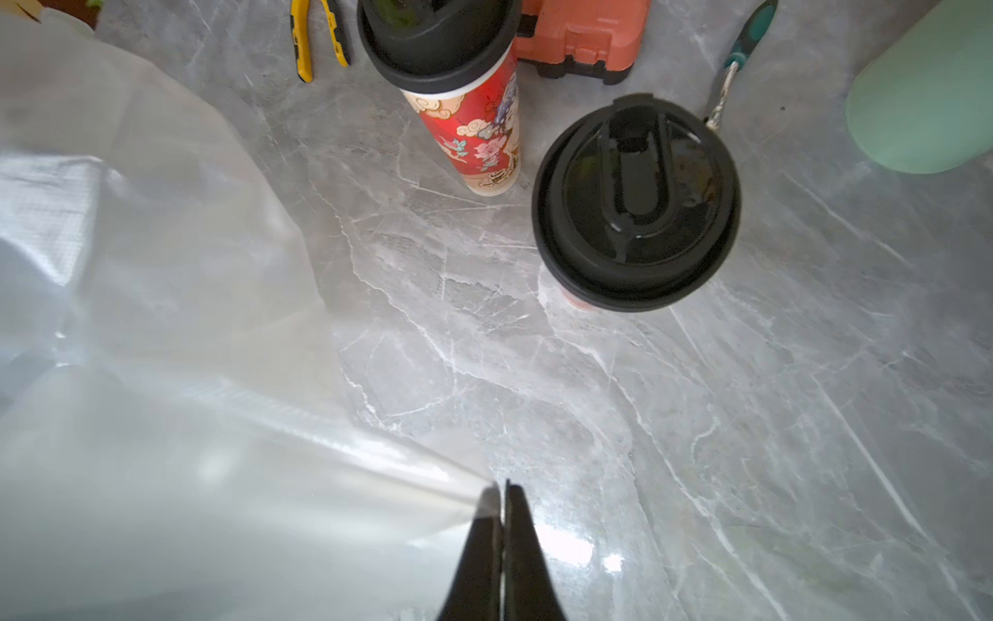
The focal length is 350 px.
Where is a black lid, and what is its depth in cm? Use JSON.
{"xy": [636, 210], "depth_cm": 14.2}
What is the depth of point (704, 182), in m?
0.14
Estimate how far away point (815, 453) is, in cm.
28.1
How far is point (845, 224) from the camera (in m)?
0.29
